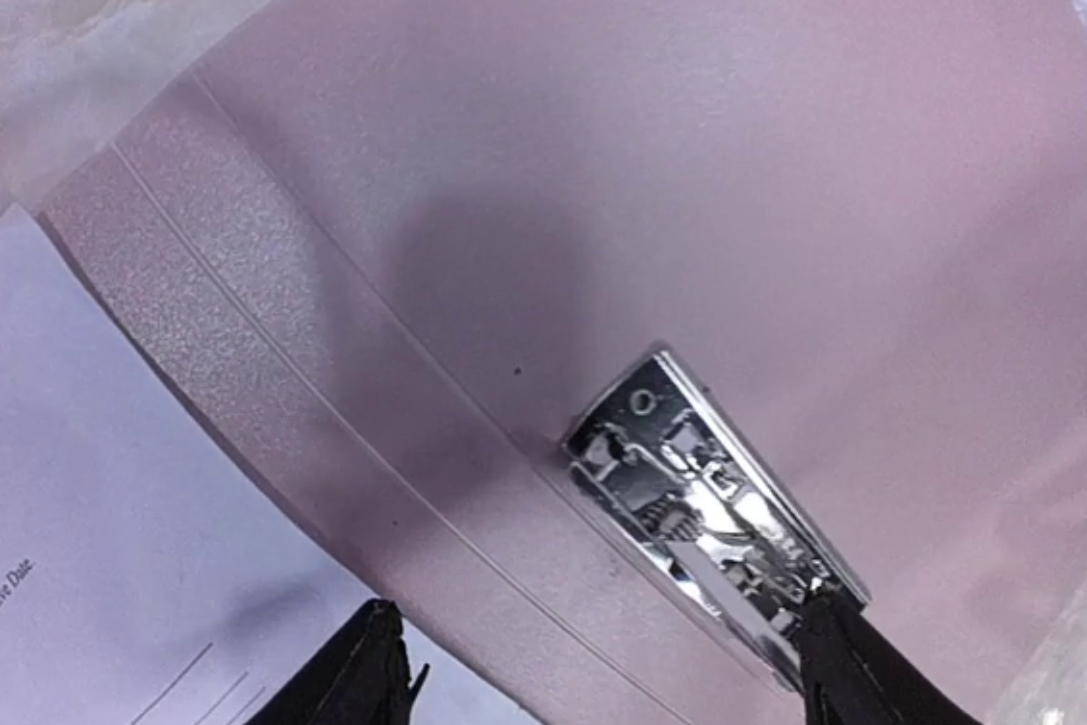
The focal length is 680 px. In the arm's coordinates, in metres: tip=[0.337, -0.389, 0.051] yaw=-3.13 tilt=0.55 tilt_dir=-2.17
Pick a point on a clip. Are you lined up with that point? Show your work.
Clip: at (716, 512)
Going straight down, the gripper lands at: (533, 539)
Error right in the picture ≈ 0.041 m
Error up in the picture ≈ 0.001 m
Picture right, in the arm's axes = (cos(yaw), sin(yaw)) = (cos(-3.13), sin(-3.13)) = (-1.000, -0.012)
Picture up, in the arm's axes = (-sin(yaw), cos(yaw)) = (0.012, -1.000)
Move = error right * picture right + error up * picture up = 0.041 * (-1.000, -0.012) + 0.001 * (0.012, -1.000) = (-0.041, -0.001) m
Target = tip + move = (0.337, -0.389) + (-0.041, -0.001) = (0.296, -0.390) m
Distance to move = sqrt((-0.041)^2 + (-0.001)^2) = 0.041 m
Lined up (within 0.02 m)? 0.041 >= 0.02, so no
